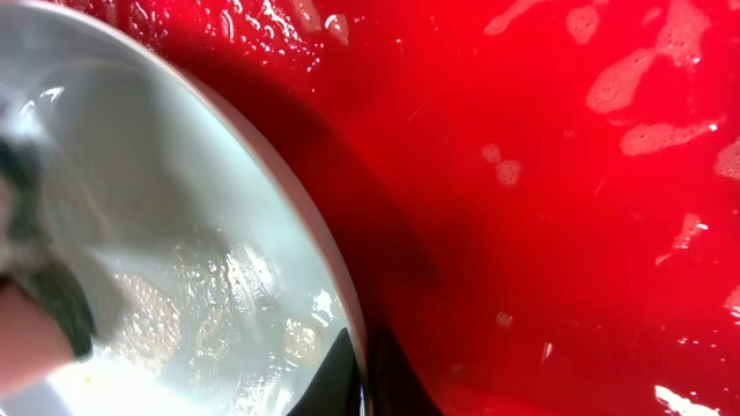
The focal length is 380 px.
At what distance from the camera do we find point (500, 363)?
85 mm

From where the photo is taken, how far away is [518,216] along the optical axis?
74 mm

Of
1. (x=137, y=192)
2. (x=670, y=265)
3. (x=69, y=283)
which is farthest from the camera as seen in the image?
(x=69, y=283)

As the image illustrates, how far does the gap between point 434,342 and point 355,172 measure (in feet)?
0.146

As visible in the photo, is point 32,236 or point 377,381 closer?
point 377,381

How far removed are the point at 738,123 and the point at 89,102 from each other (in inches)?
5.70

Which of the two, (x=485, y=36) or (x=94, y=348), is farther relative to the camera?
(x=94, y=348)

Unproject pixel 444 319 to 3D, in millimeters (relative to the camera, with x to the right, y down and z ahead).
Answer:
(18, 26, 87)

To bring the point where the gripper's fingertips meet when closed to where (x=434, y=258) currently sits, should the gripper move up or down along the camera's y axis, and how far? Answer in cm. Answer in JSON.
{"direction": "up", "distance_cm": 2.3}

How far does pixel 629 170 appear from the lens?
6.5 cm

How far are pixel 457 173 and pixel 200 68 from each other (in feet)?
0.223

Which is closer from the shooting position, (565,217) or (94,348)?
(565,217)

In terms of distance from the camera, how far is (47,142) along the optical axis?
0.116 metres

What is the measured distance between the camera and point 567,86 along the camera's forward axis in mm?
65

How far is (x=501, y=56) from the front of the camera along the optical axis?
0.221 ft

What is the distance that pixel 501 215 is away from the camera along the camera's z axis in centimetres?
7.5

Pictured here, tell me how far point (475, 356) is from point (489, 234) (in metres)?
0.030

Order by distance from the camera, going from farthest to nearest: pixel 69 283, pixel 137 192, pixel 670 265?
pixel 69 283
pixel 137 192
pixel 670 265

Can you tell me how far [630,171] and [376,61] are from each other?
51 millimetres

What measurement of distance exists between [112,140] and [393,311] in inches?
3.59

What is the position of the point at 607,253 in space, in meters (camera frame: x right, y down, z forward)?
(0.045, 0.009, 0.070)

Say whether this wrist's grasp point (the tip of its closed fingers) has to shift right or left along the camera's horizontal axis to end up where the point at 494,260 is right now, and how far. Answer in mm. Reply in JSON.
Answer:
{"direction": "right", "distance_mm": 27}

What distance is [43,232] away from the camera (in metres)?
0.131

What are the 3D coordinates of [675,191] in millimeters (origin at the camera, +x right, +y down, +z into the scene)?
(53, -3, 63)

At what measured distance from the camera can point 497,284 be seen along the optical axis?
0.262 feet

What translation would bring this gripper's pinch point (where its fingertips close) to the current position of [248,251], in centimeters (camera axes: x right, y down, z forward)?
(-3.1, -2.3, 0.3)

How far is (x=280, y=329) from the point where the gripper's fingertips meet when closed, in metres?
0.024
